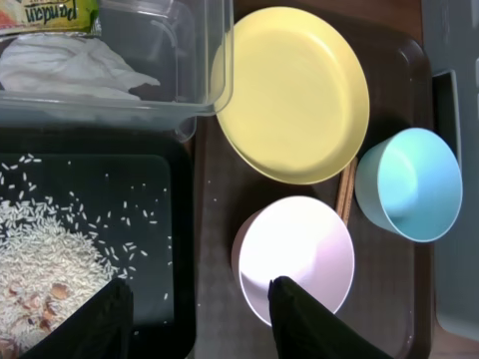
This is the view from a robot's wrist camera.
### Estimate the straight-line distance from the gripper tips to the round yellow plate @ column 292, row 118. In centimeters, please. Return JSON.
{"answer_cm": 29.3}

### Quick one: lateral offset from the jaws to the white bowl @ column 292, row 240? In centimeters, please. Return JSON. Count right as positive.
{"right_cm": 10.0}

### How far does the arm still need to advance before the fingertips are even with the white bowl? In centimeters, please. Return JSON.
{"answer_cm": 20.4}

